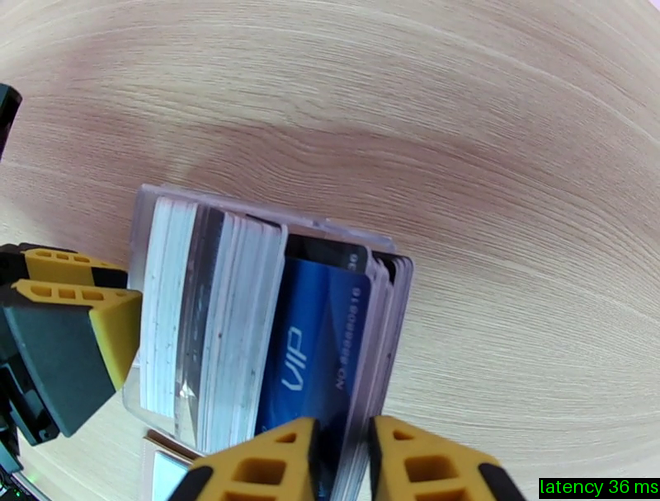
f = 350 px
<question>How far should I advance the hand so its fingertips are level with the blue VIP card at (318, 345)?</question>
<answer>1.3 cm</answer>
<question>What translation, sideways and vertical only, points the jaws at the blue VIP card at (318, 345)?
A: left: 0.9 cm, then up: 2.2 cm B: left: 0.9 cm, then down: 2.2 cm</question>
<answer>A</answer>
